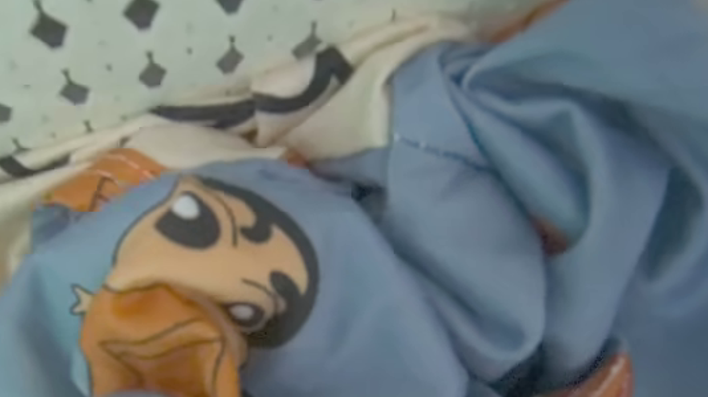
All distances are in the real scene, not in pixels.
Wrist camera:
the spot at pixel <215, 99>–the spot at pixel <676, 113> distance:
65 millimeters.
range to the spot at pixel <215, 99>:
101 millimeters.
camera-to-spot at pixel <415, 170> distance:
100 millimeters.
